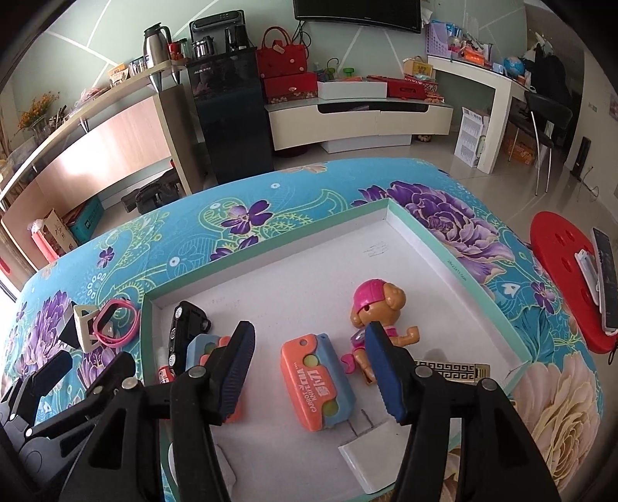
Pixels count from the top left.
Operator: Estimate the camera's range to the gold patterned bar near [452, 369].
Robot: 138mm
Operator: How far does the camera sit from the white charger near [367, 463]?
Robot: 103mm
Operator: Quick check: how far is pixel [146, 149] from the shallow box near [270, 247]?
Robot: 1326mm
Operator: How far is the black toy car near [185, 328] from where the picture was taken?
Robot: 174mm
Operator: For this image, determine the depth of the shallow box near [270, 247].
Robot: 233mm
Operator: Need depth of the toy dog near [381, 313] from the camera.
Robot: 164mm
